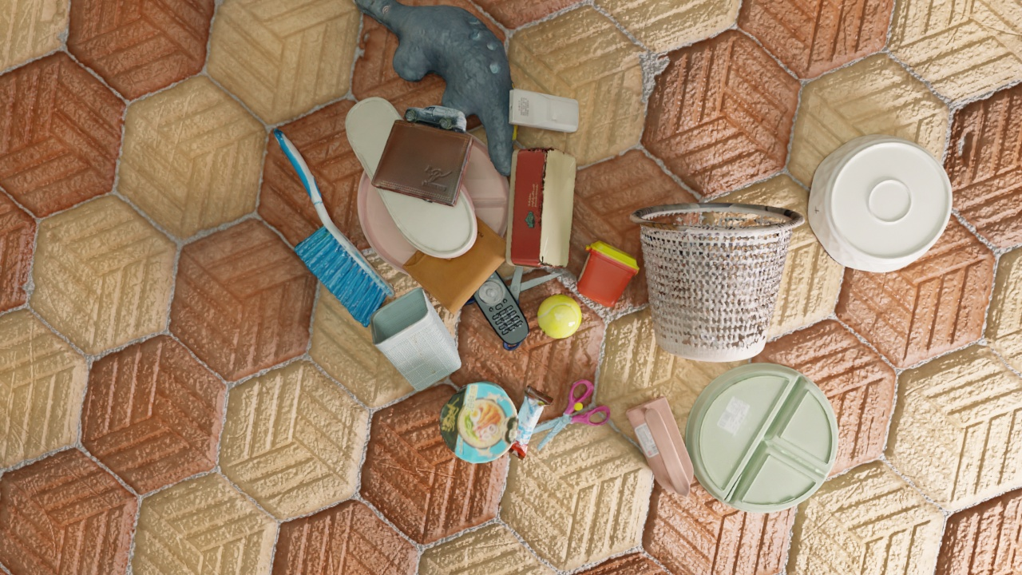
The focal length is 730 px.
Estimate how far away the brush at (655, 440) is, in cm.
108.1
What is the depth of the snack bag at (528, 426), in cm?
110.6
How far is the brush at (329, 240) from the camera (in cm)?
109.4
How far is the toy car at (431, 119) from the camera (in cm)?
103.0
